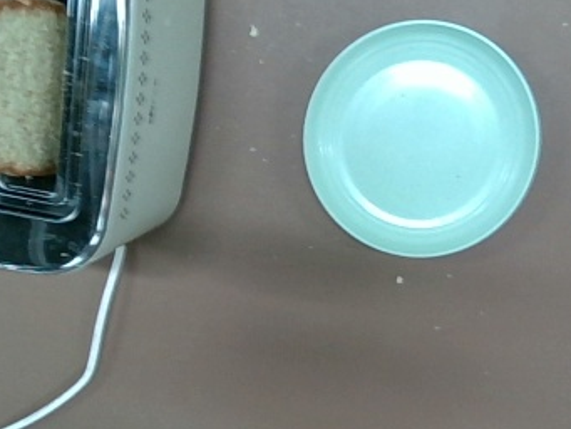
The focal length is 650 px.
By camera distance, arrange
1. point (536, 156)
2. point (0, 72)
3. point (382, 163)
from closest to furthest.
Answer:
point (0, 72)
point (536, 156)
point (382, 163)

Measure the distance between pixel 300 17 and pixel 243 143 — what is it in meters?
0.12

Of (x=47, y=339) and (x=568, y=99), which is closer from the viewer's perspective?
(x=568, y=99)

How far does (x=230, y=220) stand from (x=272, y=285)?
0.236 ft

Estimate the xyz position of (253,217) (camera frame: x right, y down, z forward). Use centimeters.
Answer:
(-2.8, 0.3, 60.3)

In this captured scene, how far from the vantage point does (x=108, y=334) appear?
645 millimetres

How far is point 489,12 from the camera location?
0.54m

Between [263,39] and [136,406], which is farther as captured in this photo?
[136,406]

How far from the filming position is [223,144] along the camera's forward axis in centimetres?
59.6

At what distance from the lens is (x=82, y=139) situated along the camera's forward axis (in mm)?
425

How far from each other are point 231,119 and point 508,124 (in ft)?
0.79

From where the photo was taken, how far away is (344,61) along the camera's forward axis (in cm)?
54.5

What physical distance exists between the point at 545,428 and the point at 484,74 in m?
0.34

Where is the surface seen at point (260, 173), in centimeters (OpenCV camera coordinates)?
(-2.1, -3.6, 59.5)

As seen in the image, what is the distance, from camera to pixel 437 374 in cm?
60.2

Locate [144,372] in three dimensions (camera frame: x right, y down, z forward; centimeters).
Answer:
(-13.7, 15.6, 64.7)

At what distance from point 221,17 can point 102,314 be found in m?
0.30

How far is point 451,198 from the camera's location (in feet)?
1.85

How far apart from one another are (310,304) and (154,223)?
0.526 feet

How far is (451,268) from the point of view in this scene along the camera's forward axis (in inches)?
22.94

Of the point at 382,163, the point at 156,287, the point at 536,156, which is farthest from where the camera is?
the point at 156,287

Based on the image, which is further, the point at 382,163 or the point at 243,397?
the point at 243,397

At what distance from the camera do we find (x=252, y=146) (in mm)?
592
